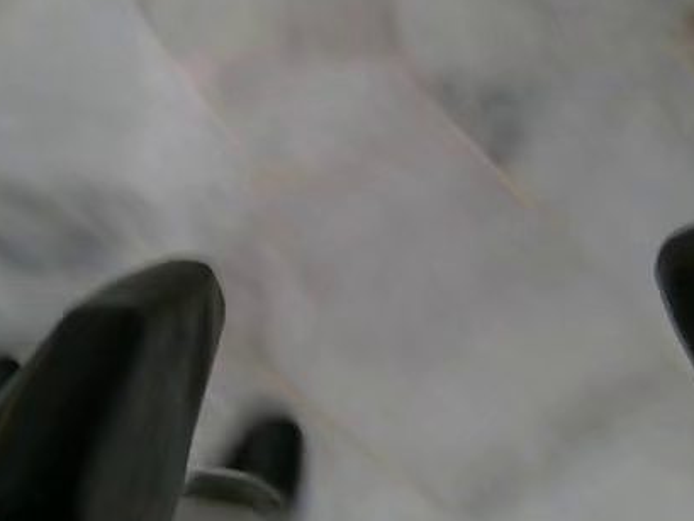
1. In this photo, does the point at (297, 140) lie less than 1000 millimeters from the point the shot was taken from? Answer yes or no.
Yes.
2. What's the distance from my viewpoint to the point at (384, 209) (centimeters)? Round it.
65 centimeters.
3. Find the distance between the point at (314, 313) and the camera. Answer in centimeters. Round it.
65 centimeters.
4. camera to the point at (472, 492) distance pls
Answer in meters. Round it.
0.64 meters.
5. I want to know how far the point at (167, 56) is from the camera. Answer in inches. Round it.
26 inches.
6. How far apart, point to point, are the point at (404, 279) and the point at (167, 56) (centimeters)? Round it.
32 centimeters.
